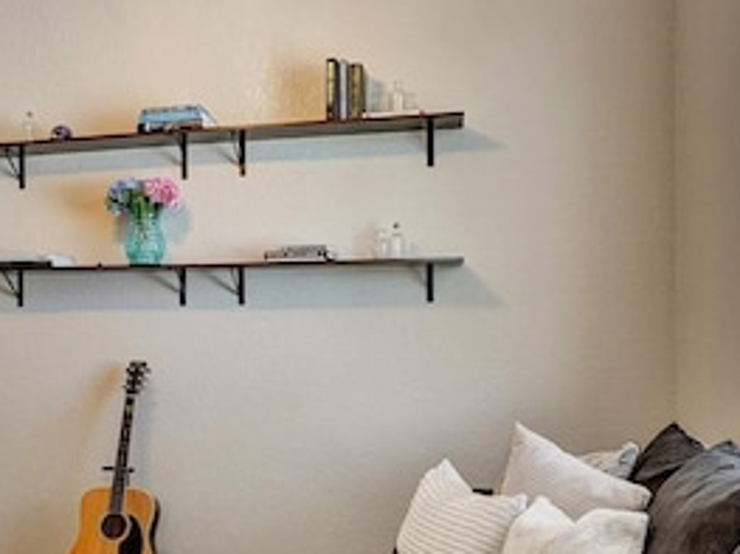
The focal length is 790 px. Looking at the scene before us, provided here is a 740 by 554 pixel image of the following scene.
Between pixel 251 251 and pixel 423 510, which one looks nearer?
pixel 423 510

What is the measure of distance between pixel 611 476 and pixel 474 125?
58.1 inches

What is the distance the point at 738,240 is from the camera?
2.42 metres

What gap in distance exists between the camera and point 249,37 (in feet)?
10.5

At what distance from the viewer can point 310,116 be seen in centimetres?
313

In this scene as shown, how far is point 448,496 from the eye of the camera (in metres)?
2.07

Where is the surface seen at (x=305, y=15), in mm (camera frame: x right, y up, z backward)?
(-272, 977, -3206)

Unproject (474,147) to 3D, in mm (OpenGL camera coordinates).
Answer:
(358, 452, -3096)

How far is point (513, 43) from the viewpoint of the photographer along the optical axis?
3.13m

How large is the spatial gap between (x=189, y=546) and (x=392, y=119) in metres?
1.80

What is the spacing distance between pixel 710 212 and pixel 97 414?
7.58ft

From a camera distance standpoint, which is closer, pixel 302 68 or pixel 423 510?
pixel 423 510

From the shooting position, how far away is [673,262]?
299cm

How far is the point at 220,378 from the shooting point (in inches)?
121

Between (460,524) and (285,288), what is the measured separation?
4.61ft

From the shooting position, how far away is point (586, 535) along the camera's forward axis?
1.59 m

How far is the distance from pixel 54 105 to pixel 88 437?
54.2 inches

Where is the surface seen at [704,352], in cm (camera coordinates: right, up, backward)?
(103, -26, -266)

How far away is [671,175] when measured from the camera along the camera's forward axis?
302 cm

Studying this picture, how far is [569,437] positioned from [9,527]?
228cm
